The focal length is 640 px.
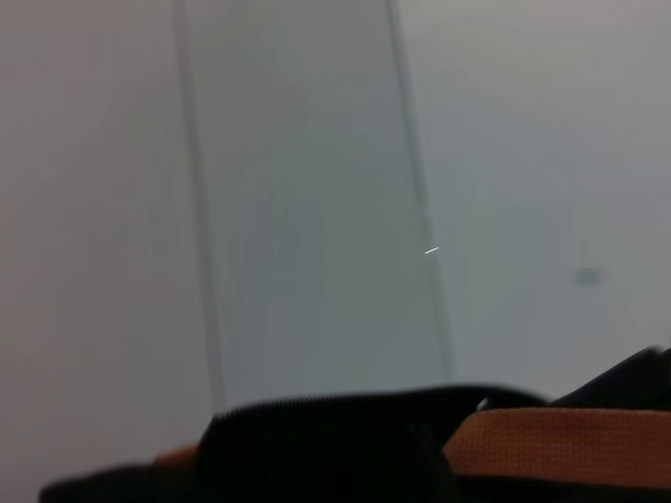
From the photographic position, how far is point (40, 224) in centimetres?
50.8

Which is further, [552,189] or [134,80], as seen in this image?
[552,189]

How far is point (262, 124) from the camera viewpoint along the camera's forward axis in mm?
715

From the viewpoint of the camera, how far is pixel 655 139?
760 mm

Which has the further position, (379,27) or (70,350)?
(379,27)

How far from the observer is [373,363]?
78.0cm

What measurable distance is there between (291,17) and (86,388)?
1.676 feet

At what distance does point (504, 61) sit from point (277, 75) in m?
0.328

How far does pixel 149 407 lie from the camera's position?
21.52 inches

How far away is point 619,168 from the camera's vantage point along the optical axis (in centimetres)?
77.7

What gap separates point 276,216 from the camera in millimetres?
704

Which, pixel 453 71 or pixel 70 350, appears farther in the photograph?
pixel 453 71

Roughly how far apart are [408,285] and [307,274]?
0.194m

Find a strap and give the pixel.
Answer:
[555,441]

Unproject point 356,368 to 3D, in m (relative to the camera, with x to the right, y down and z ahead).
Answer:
(0.034, 0.135, 0.756)

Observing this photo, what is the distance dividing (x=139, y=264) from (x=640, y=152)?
1.927 ft

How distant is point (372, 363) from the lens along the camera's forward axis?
30.66 inches

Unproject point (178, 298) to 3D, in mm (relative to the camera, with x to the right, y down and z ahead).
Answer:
(-138, 40, 591)
